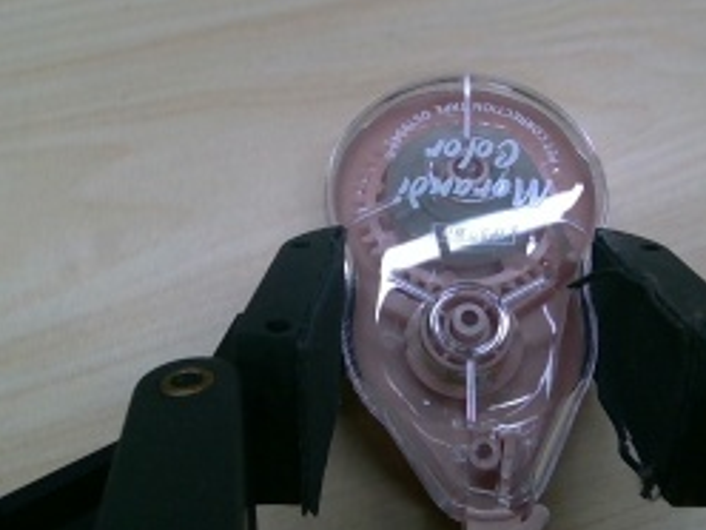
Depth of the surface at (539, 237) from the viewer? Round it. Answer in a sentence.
The camera sees the surface at (539, 237) at a depth of 4 in.
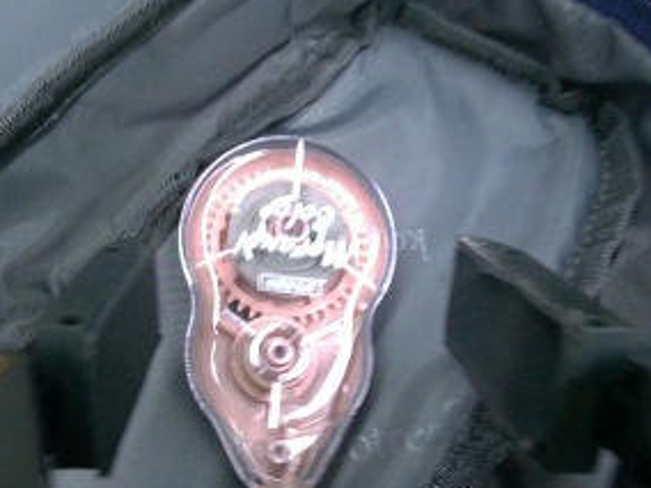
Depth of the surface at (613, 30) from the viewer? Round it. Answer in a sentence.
The camera sees the surface at (613, 30) at a depth of 5 in.
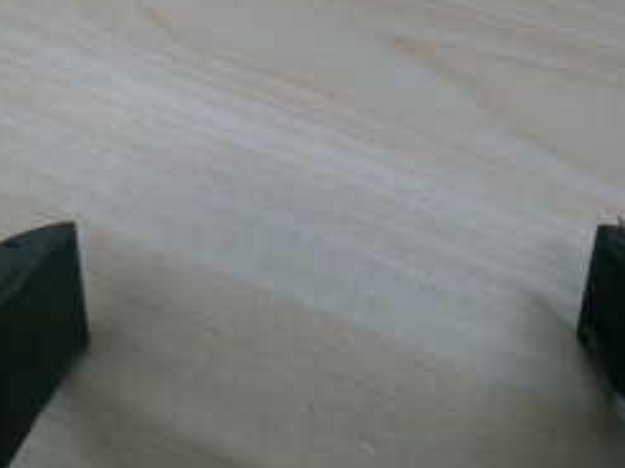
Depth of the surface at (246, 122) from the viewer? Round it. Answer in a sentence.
The camera sees the surface at (246, 122) at a depth of 5 in.
